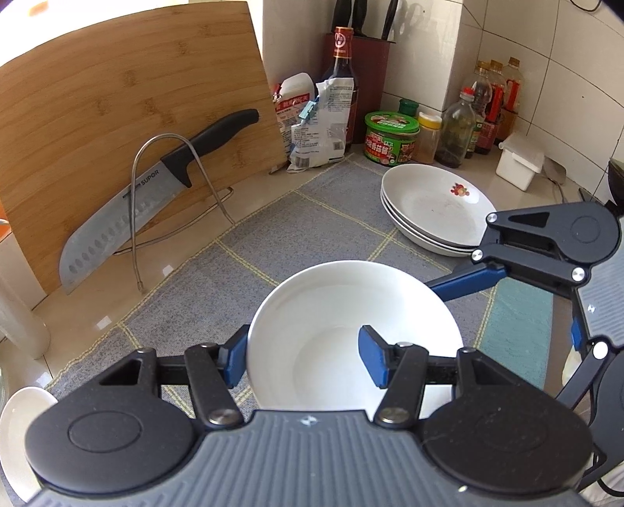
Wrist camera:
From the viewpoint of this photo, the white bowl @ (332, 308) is 7 in away.
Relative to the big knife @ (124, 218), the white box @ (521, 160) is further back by 9 in.
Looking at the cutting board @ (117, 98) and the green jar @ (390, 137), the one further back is the green jar.
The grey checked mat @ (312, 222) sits 15 in from the camera.
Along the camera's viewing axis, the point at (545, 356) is 10 in out.
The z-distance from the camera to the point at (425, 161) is 21 in.
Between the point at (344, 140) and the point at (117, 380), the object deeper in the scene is the point at (344, 140).
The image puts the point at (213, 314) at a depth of 11 in.
